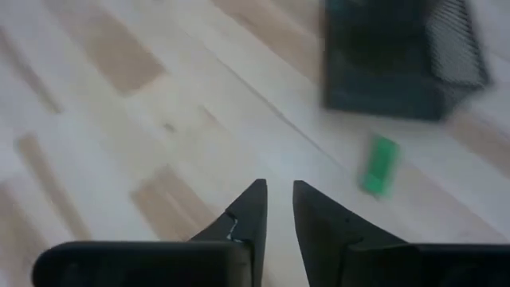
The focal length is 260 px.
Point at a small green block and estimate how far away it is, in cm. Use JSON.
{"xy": [376, 179], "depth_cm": 19.6}
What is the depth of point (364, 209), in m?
0.19
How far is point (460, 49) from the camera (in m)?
0.23
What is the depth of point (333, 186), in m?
0.20
